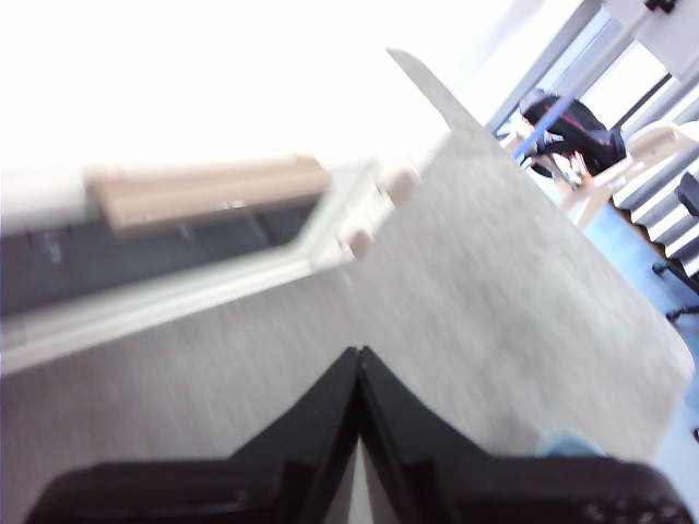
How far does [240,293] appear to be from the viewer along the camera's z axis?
1.472 feet

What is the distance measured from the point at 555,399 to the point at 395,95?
40.3cm

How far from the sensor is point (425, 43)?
42.76 inches

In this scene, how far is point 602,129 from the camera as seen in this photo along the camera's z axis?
6.419 ft

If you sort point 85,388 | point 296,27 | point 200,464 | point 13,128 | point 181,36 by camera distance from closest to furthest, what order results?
point 200,464 < point 13,128 < point 181,36 < point 85,388 < point 296,27

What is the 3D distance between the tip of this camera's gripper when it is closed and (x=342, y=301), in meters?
0.39

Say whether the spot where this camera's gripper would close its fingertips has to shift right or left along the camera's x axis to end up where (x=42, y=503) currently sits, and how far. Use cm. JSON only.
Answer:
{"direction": "left", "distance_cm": 3.5}

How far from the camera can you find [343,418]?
3.75 inches

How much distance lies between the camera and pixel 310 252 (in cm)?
46.1

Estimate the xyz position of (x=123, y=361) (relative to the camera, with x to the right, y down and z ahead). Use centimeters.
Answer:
(-17.5, 7.4, 37.3)

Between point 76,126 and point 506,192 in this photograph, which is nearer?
point 76,126

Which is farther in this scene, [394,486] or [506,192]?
[506,192]

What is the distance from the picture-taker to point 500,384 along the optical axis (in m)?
0.56

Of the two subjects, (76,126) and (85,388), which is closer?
(76,126)

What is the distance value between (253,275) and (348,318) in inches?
4.70

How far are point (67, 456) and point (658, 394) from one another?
0.71 metres

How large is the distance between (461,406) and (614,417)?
242 mm

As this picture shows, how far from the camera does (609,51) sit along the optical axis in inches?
46.14

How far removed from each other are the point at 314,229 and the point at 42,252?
0.21 metres

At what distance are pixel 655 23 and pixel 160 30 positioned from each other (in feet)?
3.75

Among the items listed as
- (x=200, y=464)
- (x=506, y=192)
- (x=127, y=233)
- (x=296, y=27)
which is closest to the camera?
(x=200, y=464)

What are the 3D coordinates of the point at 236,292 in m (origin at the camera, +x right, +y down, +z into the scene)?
(-0.108, 0.026, 0.441)

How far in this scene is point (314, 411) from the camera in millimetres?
95

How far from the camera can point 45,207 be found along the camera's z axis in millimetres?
227

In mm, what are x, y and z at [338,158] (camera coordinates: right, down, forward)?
(-14, -73, 345)

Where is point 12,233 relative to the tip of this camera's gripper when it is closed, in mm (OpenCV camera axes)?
(-159, -43, 105)

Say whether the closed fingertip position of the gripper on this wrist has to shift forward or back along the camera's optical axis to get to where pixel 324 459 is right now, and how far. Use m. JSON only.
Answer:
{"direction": "back", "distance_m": 0.043}
